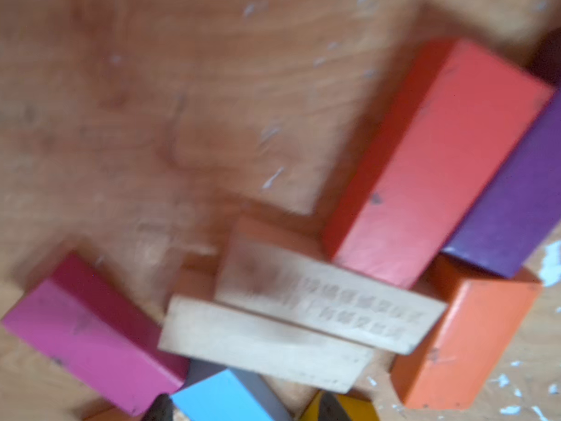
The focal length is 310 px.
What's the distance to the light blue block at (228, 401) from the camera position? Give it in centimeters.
12.4 cm.
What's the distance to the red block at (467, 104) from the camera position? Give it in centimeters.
7.8 cm.
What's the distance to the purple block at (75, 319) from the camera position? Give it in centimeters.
10.4 cm.
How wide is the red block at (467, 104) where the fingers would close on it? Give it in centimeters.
3.3 cm.
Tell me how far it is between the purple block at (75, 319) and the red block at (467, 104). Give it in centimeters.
13.0 cm.
